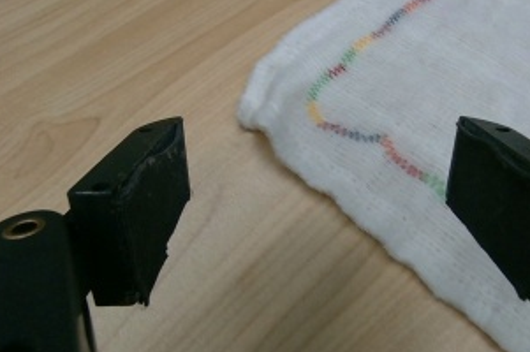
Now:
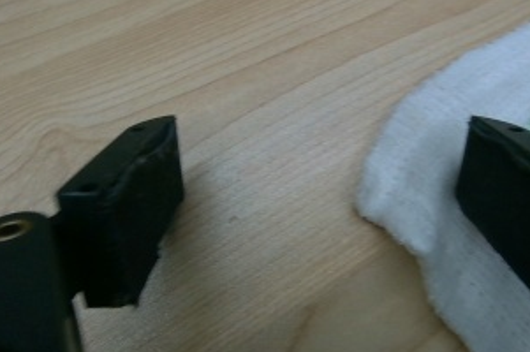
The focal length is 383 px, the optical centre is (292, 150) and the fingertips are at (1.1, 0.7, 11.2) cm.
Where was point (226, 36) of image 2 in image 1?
[145, 42]
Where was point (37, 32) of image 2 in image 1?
[13, 64]
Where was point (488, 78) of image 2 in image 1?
[318, 33]
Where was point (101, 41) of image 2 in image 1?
[59, 62]
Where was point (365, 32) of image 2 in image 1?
[238, 22]
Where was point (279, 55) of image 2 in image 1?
[182, 47]
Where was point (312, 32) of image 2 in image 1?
[203, 29]
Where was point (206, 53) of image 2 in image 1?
[134, 56]
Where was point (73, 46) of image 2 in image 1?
[40, 68]
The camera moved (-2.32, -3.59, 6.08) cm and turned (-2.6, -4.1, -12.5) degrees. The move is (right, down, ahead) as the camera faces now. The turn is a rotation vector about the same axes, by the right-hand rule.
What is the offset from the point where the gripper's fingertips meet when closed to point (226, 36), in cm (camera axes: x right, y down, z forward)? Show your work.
Match in image 1: (145, 42)
Lens distortion: small
With the camera's turn undone = (145, 42) rotated by (2.6, 4.1, 12.5) degrees = (202, -1)
Parallax in y = -1 - 36 = -37 px
Pixels from centre = -1 - 150 = -151 px
Depth = (focal length * move down - pixels from centre * move ahead) / parallax = (383 * (-3.59) - (-151) * 6.08) / (-37) = (-1374.97 - (-918.08)) / (-37) = -456.89 / (-37) = 12.3 cm
Right of the camera = (x - centre x) * depth / focal length = (226 - 292) * 12.3 / 383 = -2.1 cm
Down from the camera = (y - centre y) * depth / focal length = (36 - 150) * 12.3 / 383 = -3.7 cm
From the fingertips = (right, down, depth) - fingertips = (-2.1, -3.7, 12.3) - (1.1, 0.7, 11.2) = (-3.2, -4.4, 1.1) cm
Would closing now pinch that exact spot? no
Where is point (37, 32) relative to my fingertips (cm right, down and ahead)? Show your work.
Match in image 1: (13, 64)
Lens distortion: small
With the camera's turn undone = (13, 64) rotated by (2.6, 4.1, 12.5) degrees = (75, -4)
Parallax in x = 75 - 37 = 38 px
Pixels from centre = 75 - 292 = -217 px
Depth = (focal length * move right - pixels from centre * move ahead) / parallax = (383 * (-2.32) - (-217) * 6.08) / 38 = (-888.56 - (-1319.36)) / 38 = 430.8 / 38 = 11.3 cm
Right of the camera = (x - centre x) * depth / focal length = (37 - 292) * 11.3 / 383 = -7.5 cm
Down from the camera = (y - centre y) * depth / focal length = (32 - 150) * 11.3 / 383 = -3.5 cm
From the fingertips = (right, down, depth) - fingertips = (-7.5, -3.5, 11.3) - (1.1, 0.7, 11.2) = (-8.6, -4.2, 0.1) cm
Would closing now pinch that exact spot? no
